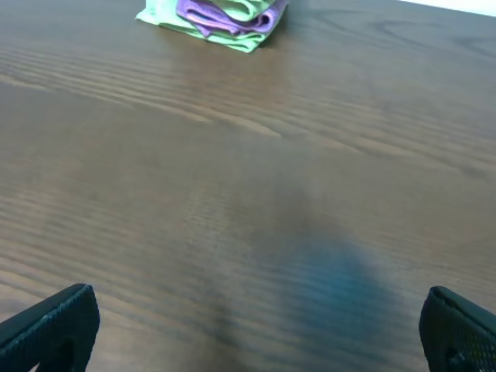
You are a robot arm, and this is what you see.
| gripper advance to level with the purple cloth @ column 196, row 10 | 34.2cm |
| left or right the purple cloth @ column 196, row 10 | left |
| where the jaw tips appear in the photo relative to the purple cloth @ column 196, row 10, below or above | below |
